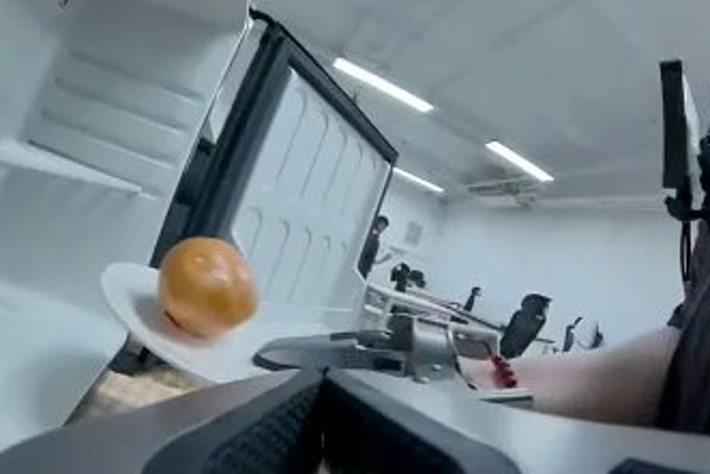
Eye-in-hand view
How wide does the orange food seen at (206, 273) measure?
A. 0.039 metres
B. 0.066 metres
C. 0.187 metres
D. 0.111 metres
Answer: B
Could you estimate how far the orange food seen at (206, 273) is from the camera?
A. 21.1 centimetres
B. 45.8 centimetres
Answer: A
